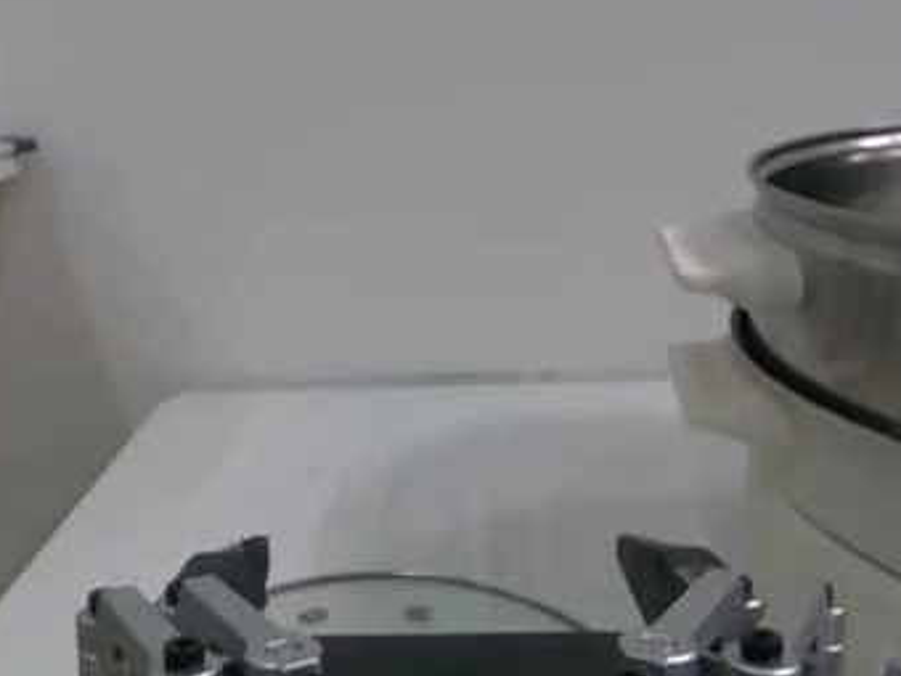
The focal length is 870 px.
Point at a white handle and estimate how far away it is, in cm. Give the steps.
Pixel: (730, 263)
Edges: (671, 259), (796, 259)
Size in pixels = 796 - 671 = 125 px
True size: about 4.7 cm
Depth = focal length * true size / size in pixels = 870 * 4.7 / 125 = 32.7 cm
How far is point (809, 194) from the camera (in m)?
0.419
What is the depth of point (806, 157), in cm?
41.8
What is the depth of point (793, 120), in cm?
62.9
